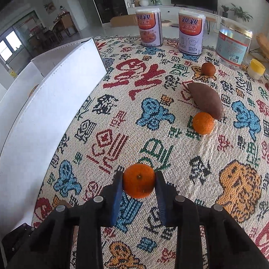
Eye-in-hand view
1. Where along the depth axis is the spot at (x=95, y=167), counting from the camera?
Looks like 17.2 cm.
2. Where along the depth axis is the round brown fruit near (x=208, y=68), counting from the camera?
Looks like 19.6 cm.
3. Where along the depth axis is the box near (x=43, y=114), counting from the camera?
Looks like 15.8 cm.
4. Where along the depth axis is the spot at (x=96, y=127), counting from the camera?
Looks like 20.2 cm.
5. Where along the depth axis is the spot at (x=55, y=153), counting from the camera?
Looks like 19.9 cm.
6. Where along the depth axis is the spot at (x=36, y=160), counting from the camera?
Looks like 16.3 cm.
